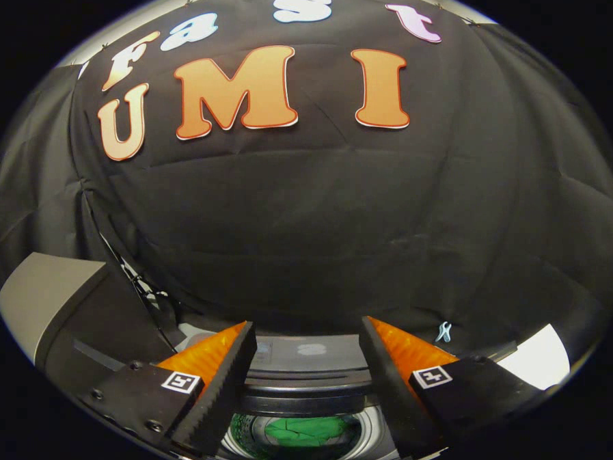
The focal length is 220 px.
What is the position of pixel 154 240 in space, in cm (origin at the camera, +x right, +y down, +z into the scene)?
(-69.5, 5.1, 85.3)

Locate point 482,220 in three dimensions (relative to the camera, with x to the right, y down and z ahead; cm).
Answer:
(65.6, -4.8, 65.0)

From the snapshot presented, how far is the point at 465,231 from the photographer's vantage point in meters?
0.682

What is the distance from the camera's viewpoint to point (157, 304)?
3.454 ft

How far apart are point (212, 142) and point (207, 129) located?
0.053 m

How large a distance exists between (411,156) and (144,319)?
1481mm

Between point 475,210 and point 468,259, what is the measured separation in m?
0.234

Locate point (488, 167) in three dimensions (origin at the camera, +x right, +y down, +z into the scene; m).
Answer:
(0.643, -0.260, 0.569)

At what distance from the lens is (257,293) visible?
0.909 meters

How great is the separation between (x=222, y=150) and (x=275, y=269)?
20.42 inches

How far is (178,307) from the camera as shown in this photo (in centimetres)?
118.8

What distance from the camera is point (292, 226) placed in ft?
2.363

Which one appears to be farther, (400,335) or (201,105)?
(201,105)

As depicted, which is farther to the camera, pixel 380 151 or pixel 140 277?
pixel 140 277

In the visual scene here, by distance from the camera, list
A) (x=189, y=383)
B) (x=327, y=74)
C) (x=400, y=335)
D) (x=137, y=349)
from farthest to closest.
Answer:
1. (x=137, y=349)
2. (x=327, y=74)
3. (x=400, y=335)
4. (x=189, y=383)

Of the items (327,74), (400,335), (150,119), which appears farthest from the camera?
(150,119)

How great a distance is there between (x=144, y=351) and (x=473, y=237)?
168.6 centimetres

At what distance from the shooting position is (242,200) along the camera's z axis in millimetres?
689

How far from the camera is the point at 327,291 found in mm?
857

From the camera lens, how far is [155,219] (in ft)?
2.520

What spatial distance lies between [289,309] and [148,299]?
32.80 inches

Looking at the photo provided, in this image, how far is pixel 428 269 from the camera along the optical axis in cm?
78.6

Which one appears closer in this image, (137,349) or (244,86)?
(244,86)
